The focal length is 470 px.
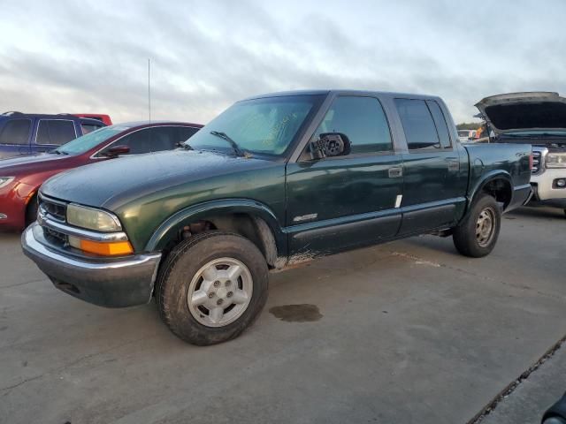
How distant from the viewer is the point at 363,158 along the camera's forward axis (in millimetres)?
3861

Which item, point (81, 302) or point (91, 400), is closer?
point (91, 400)

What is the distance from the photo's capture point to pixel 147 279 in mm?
2840

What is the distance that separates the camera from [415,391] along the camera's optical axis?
8.59 ft

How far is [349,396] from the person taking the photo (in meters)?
2.57

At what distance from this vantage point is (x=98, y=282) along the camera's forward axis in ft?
9.02

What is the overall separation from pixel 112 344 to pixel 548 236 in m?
6.05

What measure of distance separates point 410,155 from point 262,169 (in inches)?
64.0

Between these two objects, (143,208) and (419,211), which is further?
(419,211)

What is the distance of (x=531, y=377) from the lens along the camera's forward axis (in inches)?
110

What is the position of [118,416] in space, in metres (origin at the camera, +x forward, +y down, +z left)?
(2.39, 1.05, 0.85)

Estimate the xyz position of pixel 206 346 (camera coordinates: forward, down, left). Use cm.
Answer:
(314, 91, 52)

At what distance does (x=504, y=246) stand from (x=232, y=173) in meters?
4.30

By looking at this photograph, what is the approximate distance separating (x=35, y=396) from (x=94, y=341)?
666mm

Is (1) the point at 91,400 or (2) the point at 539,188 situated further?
(2) the point at 539,188

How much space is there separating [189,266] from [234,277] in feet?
1.18

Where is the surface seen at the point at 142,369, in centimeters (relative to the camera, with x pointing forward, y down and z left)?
(285, 97, 86)

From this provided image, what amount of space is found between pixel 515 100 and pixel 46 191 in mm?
7336

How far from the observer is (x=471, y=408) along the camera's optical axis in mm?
2479

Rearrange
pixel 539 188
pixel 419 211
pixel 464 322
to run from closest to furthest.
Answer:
1. pixel 464 322
2. pixel 419 211
3. pixel 539 188

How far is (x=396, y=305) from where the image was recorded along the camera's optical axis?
154 inches

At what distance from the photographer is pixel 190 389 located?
2641 mm

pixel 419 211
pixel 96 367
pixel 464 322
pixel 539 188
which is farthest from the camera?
pixel 539 188
